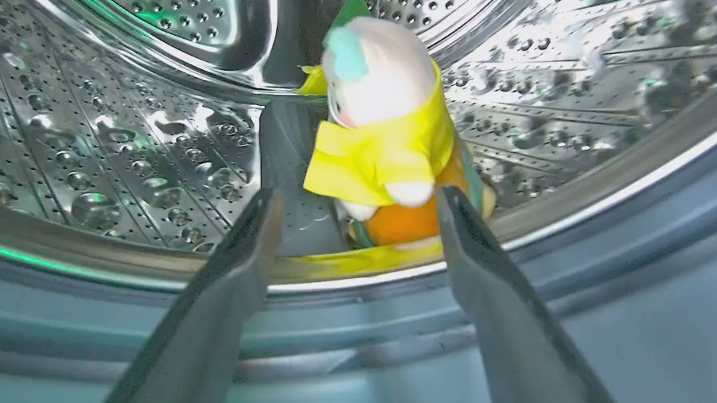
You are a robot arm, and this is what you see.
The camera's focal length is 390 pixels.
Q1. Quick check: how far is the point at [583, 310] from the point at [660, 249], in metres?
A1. approx. 0.034 m

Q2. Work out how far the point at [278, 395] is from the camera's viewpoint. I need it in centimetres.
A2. approx. 12.5 cm

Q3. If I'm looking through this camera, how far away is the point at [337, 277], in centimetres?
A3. approx. 14.8 cm

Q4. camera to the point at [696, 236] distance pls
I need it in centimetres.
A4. approx. 12.6 cm

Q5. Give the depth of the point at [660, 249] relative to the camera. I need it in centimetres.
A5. approx. 13.1 cm

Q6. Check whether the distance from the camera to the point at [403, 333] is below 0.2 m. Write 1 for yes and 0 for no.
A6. 1

